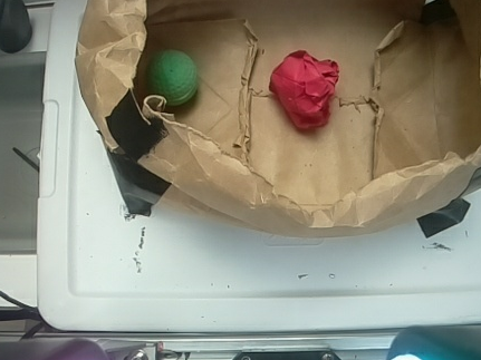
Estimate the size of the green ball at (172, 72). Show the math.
Real size ≈ 4.0 cm
Opposite edges: (172, 50), (172, 105)
Size in the image = 105 − 50 = 55 px
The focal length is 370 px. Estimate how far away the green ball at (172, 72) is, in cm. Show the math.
Depth = focal length × real size / size in the image = 370 × 4.0 / 55 = 26.9 cm
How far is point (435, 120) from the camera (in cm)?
28.7
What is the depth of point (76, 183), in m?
0.296
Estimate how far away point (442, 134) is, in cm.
28.5
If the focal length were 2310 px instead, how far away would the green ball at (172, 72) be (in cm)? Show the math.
Depth = focal length × real size / size in the image = 2310 × 4.0 / 55 = 168.0 cm
